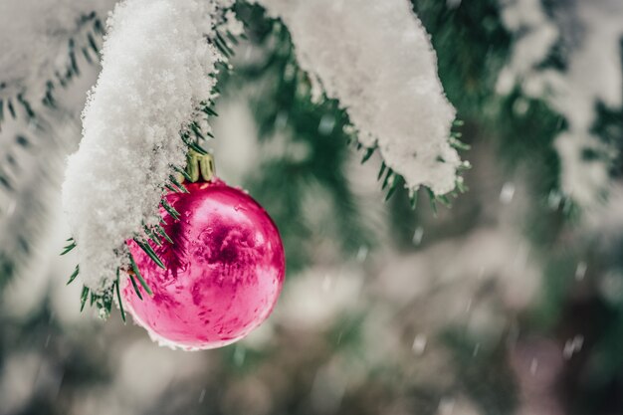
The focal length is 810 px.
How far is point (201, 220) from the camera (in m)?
0.304
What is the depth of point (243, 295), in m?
0.314
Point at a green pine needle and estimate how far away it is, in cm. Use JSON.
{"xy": [119, 296], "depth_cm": 26.1}
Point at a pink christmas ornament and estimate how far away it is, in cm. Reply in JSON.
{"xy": [209, 269], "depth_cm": 30.5}
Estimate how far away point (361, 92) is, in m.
0.295
